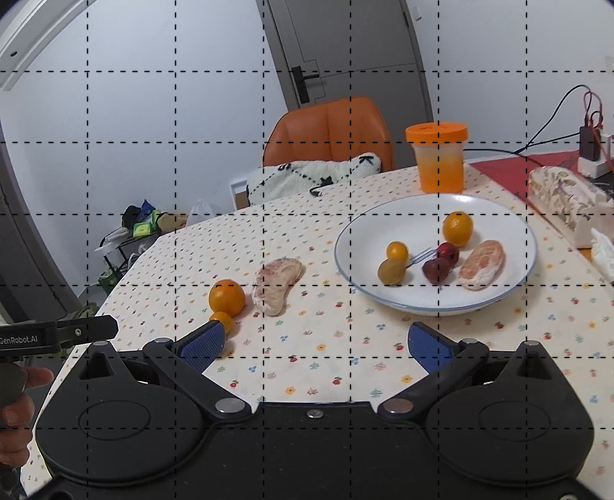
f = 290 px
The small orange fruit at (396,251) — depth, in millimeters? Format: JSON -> {"answer_mm": 288}
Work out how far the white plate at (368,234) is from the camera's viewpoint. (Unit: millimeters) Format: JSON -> {"answer_mm": 334}
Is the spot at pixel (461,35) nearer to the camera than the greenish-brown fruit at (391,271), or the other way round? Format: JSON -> {"answer": "greenish-brown fruit at (391,271)"}
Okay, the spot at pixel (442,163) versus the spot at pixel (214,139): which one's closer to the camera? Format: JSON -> {"answer": "spot at pixel (442,163)"}
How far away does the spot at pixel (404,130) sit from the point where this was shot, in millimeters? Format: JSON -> {"answer_mm": 1665}
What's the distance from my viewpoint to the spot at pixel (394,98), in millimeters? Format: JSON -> {"answer_mm": 1561}
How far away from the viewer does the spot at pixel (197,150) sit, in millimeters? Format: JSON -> {"answer_mm": 1681}
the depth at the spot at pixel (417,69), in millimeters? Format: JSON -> {"answer_mm": 1460}
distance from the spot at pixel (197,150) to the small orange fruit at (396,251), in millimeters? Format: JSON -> {"answer_mm": 1771}
